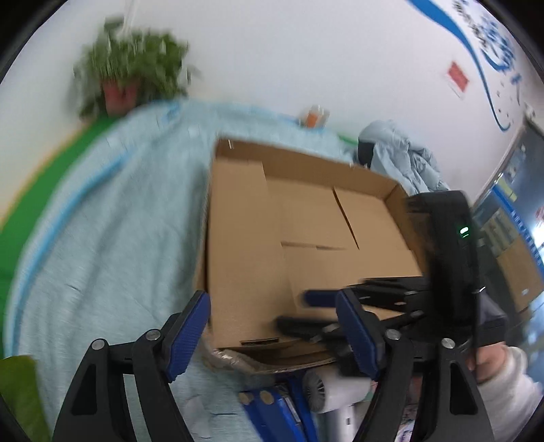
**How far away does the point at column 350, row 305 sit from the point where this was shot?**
It's about 9.2 centimetres away.

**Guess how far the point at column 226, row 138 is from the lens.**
That's 34.9 centimetres.

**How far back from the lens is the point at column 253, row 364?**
Estimated at 15.0 centimetres.

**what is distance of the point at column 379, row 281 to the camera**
19.6 centimetres or so.

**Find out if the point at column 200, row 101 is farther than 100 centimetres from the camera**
Nope

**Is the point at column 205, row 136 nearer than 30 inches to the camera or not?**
Yep

